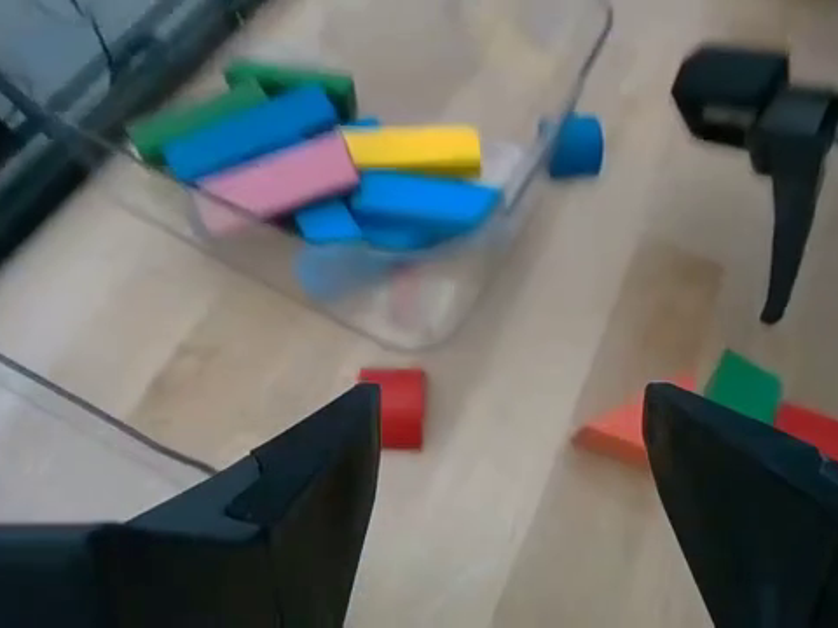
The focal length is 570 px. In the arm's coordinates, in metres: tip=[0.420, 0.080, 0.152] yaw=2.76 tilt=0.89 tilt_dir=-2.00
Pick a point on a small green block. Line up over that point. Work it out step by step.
Small green block: at (280, 77)
Going straight down, the gripper lands at: (462, 546)
Error right in the picture: about -0.106 m
Error up in the picture: about 0.244 m
Picture right, in the arm's axes = (cos(yaw), sin(yaw)) = (cos(2.76), sin(2.76)) = (-0.928, 0.372)
Picture up, in the arm's axes = (-sin(yaw), cos(yaw)) = (-0.372, -0.928)
Move = error right * picture right + error up * picture up = -0.106 * (-0.928, 0.372) + 0.244 * (-0.372, -0.928) = (0.008, -0.266) m
Goal = tip + move = (0.420, 0.080) + (0.008, -0.266) = (0.428, -0.186) m
Distance to move = sqrt(0.008^2 + (-0.266)^2) = 0.266 m
Lined up to begin with (within 0.02 m)? 0.266 >= 0.02, so no
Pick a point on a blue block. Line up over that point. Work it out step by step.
Blue block: at (295, 116)
Going straight down, the gripper lands at: (462, 546)
Error right in the picture: about -0.091 m
Error up in the picture: about 0.209 m
Picture right, in the arm's axes = (cos(yaw), sin(yaw)) = (cos(2.76), sin(2.76)) = (-0.928, 0.372)
Picture up, in the arm's axes = (-sin(yaw), cos(yaw)) = (-0.372, -0.928)
Move = error right * picture right + error up * picture up = -0.091 * (-0.928, 0.372) + 0.209 * (-0.372, -0.928) = (0.007, -0.228) m
Goal = tip + move = (0.420, 0.080) + (0.007, -0.228) = (0.427, -0.148) m
Distance to move = sqrt(0.007^2 + (-0.228)^2) = 0.228 m
Lined up to begin with (within 0.02 m)? 0.228 >= 0.02, so no
